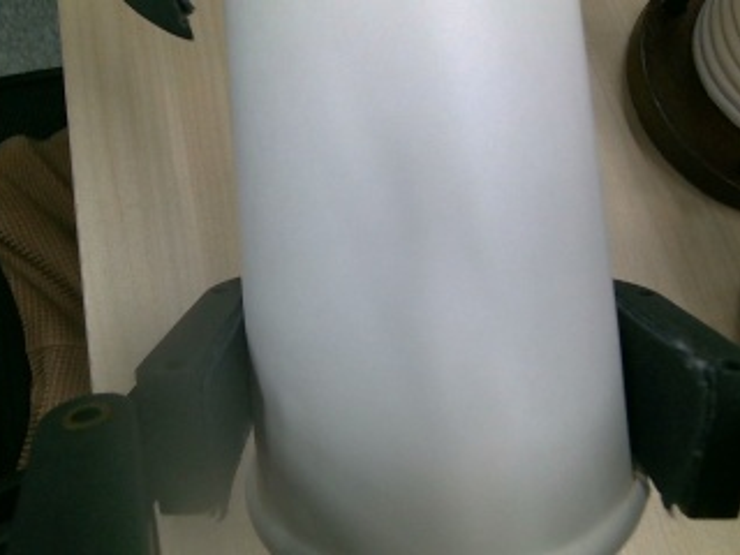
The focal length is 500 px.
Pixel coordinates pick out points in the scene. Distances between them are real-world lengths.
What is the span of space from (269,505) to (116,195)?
0.14m

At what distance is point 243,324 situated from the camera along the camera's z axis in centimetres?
7.5

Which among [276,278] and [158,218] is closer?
[276,278]

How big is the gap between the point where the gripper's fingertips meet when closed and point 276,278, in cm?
5.4

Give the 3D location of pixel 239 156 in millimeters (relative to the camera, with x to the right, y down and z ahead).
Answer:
(-17, -16, 67)

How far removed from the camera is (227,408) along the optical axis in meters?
0.07

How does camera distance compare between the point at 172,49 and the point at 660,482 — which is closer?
the point at 660,482

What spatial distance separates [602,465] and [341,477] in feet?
0.11

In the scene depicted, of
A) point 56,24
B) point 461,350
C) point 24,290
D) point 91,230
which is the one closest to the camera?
point 461,350

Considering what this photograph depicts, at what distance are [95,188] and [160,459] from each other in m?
0.14

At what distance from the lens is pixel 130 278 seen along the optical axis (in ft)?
0.54

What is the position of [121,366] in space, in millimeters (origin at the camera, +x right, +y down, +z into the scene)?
(-77, 28, 157)

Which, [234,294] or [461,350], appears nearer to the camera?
[461,350]

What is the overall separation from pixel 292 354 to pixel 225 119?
0.456 feet

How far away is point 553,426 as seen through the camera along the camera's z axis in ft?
0.20

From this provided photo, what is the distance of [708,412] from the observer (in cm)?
6.0

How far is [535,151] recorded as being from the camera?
0.191 ft

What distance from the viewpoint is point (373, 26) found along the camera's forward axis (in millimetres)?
55

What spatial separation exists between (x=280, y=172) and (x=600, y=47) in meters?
0.17

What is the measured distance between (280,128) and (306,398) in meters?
0.03

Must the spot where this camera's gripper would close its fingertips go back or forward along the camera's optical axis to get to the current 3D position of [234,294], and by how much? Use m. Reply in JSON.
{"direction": "back", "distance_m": 0.030}

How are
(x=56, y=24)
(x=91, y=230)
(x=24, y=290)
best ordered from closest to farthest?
(x=91, y=230) < (x=24, y=290) < (x=56, y=24)

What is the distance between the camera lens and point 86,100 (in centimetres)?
18.1

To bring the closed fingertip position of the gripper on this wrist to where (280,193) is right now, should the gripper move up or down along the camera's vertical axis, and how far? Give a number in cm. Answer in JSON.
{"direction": "up", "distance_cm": 1.7}

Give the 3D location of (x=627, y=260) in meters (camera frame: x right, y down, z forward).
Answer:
(0.085, -0.006, 0.162)

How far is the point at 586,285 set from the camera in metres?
0.06

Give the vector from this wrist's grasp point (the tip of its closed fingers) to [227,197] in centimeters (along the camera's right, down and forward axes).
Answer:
(-5.9, -3.3, 5.9)
